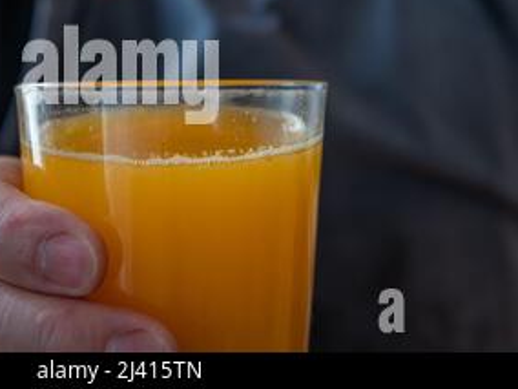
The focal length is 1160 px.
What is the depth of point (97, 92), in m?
0.287
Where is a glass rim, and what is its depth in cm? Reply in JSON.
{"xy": [186, 83], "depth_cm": 28.6}
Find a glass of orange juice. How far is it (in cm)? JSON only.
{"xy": [188, 198], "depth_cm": 29.3}
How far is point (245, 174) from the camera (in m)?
0.296
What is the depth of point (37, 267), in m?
0.285
